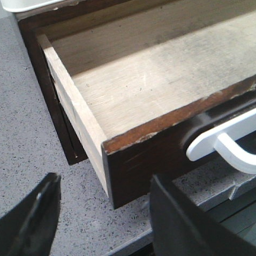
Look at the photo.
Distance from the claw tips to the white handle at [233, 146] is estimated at 9.6 cm.
